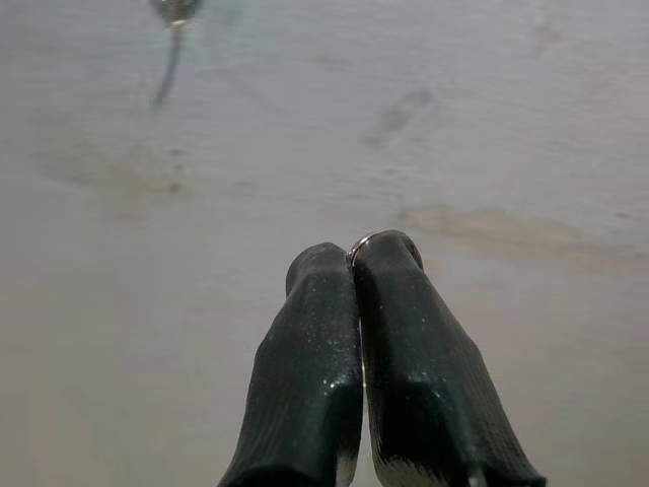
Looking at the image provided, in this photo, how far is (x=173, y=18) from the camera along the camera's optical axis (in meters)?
0.25

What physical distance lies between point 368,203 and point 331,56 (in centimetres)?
9.4

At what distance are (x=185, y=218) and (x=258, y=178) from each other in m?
0.07

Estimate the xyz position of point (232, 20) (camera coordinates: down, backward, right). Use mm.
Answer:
(-129, -246, -51)

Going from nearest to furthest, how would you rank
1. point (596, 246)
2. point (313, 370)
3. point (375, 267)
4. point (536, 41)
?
point (313, 370), point (375, 267), point (536, 41), point (596, 246)

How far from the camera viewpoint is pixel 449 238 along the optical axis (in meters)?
0.28

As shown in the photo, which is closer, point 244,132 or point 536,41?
point 536,41

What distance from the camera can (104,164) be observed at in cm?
30.9

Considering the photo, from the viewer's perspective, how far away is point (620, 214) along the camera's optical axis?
25.1 cm

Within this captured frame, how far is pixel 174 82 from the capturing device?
0.27 m

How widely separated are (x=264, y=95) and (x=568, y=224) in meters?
0.21

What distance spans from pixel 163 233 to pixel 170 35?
5.64 inches

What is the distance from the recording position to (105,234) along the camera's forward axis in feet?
1.11

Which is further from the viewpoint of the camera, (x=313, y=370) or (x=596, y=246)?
(x=596, y=246)

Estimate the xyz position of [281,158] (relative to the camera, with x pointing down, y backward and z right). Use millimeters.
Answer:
(-53, -277, -25)

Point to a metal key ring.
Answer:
(357, 248)

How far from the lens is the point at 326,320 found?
0.212 ft

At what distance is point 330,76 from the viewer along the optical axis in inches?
9.79
